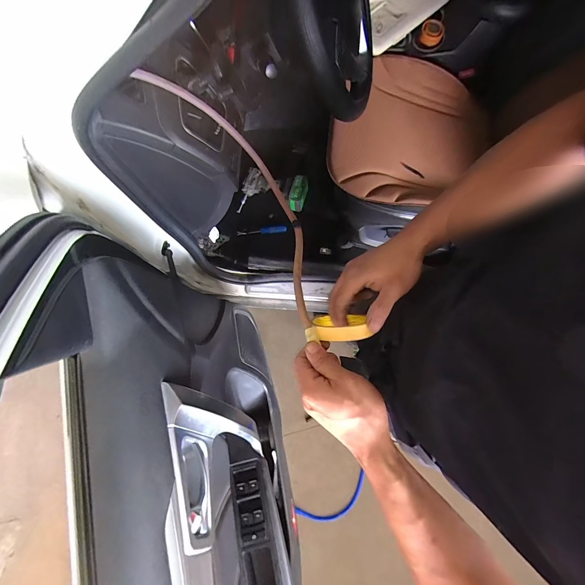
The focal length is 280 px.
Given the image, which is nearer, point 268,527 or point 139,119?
point 139,119

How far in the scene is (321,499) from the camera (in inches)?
49.94

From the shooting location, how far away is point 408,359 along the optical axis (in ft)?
1.083

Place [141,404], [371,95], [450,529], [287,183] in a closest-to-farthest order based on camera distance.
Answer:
1. [450,529]
2. [141,404]
3. [371,95]
4. [287,183]

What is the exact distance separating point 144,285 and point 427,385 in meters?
0.384

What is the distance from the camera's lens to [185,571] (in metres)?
0.320

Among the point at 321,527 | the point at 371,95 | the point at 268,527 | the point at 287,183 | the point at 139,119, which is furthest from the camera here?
the point at 321,527

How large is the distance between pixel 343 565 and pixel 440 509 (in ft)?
4.620

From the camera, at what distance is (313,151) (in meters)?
1.130

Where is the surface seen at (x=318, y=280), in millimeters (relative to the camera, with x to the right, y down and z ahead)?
(95, -43, 1033)

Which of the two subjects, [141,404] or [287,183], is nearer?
[141,404]

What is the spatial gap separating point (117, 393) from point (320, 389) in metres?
0.234

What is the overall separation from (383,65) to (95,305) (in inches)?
37.83

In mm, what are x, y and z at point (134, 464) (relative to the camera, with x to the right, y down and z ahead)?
(-174, 189, 311)

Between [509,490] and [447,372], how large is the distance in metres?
0.098

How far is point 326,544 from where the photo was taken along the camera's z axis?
1.259 metres

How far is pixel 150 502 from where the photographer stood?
30.4 cm

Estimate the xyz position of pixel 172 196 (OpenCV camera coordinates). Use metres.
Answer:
(-0.242, -0.194, 0.570)

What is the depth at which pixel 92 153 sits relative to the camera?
39.2cm

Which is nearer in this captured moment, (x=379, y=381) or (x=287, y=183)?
(x=379, y=381)

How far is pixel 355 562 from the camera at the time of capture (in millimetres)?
1277

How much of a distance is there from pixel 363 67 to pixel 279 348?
3.700ft

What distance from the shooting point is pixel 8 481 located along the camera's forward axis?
1.268 meters
